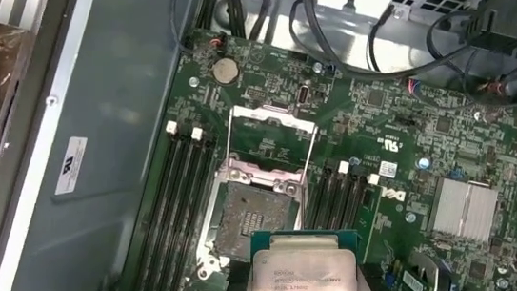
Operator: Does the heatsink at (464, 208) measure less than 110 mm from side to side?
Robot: yep
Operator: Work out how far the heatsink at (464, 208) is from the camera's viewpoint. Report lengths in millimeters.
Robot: 289 mm
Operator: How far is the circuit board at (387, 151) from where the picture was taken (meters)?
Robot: 0.303 m
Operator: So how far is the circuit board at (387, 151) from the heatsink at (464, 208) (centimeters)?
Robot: 7.2 cm
